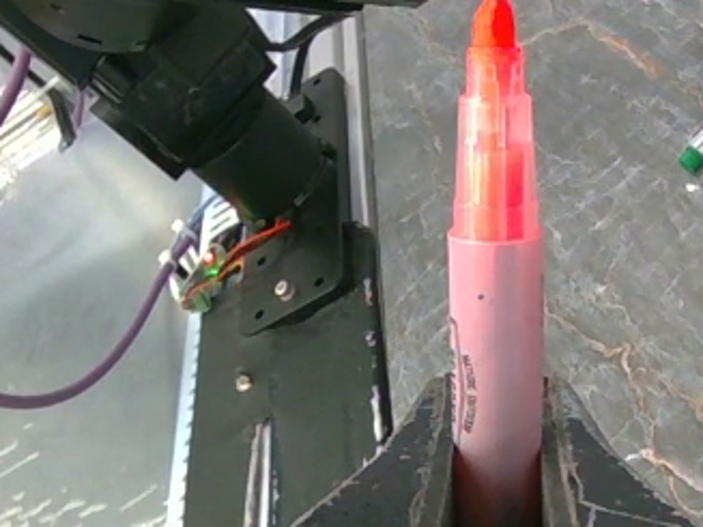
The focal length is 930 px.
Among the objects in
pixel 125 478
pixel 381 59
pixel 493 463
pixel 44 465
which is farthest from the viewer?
pixel 381 59

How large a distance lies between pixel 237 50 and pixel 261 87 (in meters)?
0.04

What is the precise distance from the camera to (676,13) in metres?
0.45

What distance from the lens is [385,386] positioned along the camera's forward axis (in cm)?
43.6

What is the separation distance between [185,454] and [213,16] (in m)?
0.22

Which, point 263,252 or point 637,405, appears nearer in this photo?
point 637,405

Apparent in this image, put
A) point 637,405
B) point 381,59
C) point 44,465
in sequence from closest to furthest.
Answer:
point 637,405, point 44,465, point 381,59

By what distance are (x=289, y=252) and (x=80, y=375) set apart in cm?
17.3

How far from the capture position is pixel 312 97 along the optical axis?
0.61m

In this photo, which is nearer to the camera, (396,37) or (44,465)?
(44,465)

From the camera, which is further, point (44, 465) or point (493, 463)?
point (44, 465)

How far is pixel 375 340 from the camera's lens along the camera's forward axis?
45.2 cm

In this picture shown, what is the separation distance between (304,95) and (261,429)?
236mm

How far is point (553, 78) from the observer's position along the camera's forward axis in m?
0.48

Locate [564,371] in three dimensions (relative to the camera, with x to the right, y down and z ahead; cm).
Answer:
(8.7, 4.4, 36.9)

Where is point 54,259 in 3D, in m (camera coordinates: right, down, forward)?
(-0.212, -0.002, 0.727)

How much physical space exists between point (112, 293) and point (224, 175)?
0.17 metres

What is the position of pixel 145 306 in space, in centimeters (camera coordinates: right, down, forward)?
(-11.8, 2.6, 57.6)

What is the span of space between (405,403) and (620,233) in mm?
122

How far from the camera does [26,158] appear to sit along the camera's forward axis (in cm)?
88.0

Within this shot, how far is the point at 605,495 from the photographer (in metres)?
0.09

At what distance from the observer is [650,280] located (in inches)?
14.45

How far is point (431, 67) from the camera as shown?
56.4 centimetres
